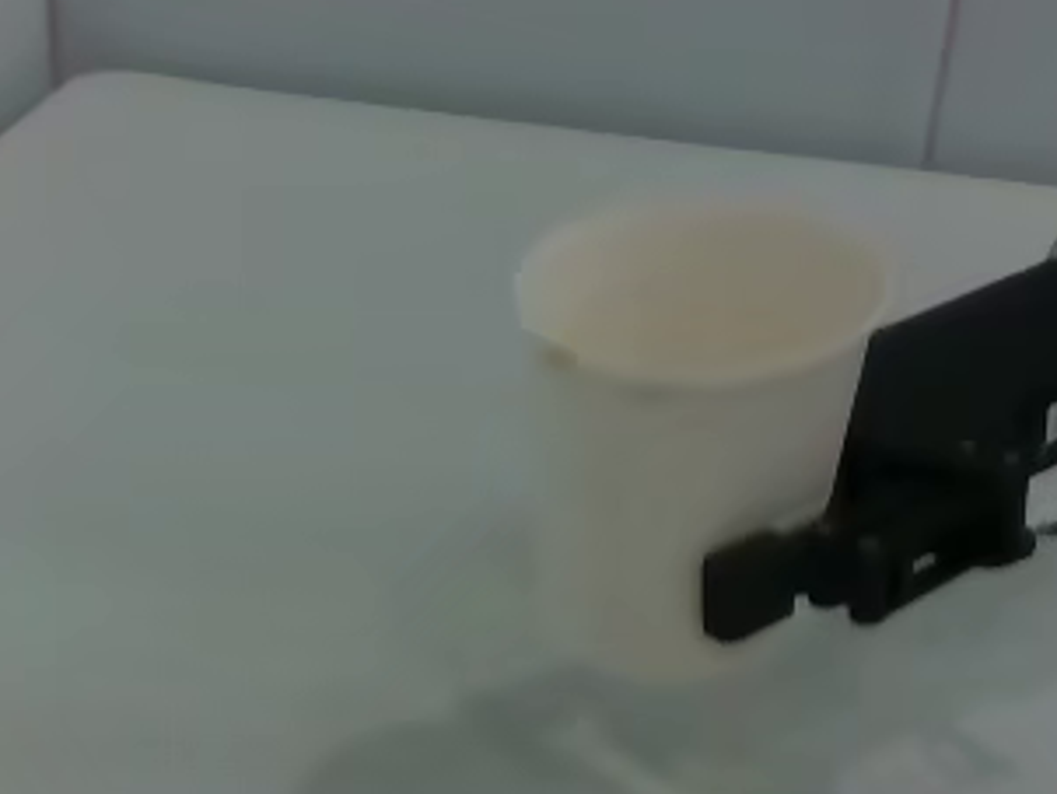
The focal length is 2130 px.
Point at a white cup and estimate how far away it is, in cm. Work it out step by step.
Location: (698, 330)
Opposite edges: (701, 201), (701, 676)
Span in the image = 676 − 201 = 475 px
Physical span ≈ 9.7 cm
Depth = focal length × physical span ÷ span in the image = 2130 × 9.7 ÷ 475 = 43.5 cm
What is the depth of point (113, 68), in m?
0.987
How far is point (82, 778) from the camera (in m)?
0.520
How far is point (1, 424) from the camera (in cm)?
67.6
